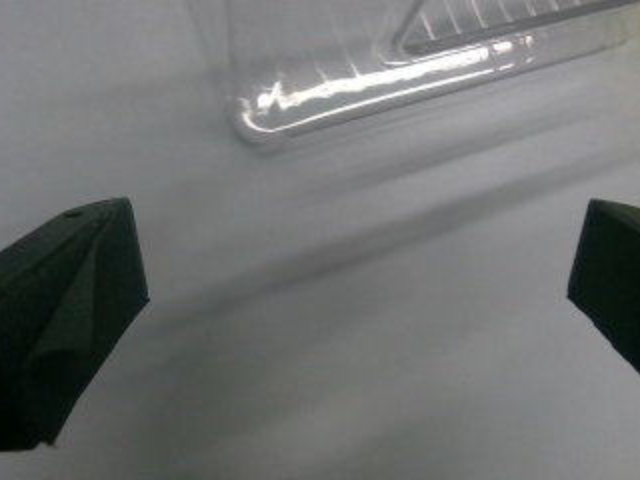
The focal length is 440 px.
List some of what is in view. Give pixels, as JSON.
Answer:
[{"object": "clear tray", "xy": [435, 69]}]

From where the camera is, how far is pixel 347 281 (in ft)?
0.423

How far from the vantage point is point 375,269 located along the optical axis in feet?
0.430

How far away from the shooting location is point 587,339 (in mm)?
139

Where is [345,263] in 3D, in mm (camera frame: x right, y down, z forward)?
(8, 7, 130)

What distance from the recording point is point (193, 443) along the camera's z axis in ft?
0.378

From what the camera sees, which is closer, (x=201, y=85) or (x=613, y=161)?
(x=201, y=85)

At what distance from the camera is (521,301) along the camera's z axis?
0.451 feet

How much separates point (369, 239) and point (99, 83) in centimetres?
9.0

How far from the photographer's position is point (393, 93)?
0.464 ft

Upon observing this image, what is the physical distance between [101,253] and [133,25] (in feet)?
0.290

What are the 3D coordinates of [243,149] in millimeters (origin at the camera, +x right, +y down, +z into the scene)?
(-23, -27, 130)

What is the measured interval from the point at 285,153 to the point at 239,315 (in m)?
0.050

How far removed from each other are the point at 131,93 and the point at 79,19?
27 mm

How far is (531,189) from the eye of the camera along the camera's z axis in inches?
5.69

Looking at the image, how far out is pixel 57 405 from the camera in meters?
0.064
